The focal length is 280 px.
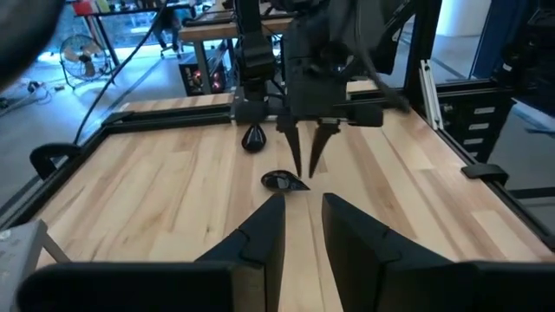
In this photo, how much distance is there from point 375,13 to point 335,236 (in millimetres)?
255

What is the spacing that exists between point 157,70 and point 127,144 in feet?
12.197

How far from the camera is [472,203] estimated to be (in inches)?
15.66

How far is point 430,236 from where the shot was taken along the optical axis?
359 mm

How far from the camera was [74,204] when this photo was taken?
0.472m

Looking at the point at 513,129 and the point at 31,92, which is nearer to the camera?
the point at 513,129

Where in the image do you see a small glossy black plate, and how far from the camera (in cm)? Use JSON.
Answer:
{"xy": [279, 180], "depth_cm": 45.9}

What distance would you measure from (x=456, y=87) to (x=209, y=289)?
79.7cm

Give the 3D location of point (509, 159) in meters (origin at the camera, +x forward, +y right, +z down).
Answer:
(1.811, 1.501, 0.007)

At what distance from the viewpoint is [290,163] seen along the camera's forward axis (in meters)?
0.516

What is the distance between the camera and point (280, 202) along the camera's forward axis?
95mm

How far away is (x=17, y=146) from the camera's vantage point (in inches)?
99.35

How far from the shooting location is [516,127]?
2.118 meters

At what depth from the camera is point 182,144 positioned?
60.5 centimetres

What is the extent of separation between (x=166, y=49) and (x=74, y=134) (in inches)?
79.52

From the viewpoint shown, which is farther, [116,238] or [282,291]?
[116,238]

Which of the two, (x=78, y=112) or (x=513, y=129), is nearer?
(x=513, y=129)

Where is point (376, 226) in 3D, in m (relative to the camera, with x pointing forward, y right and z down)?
(0.076, 0.027, 0.018)
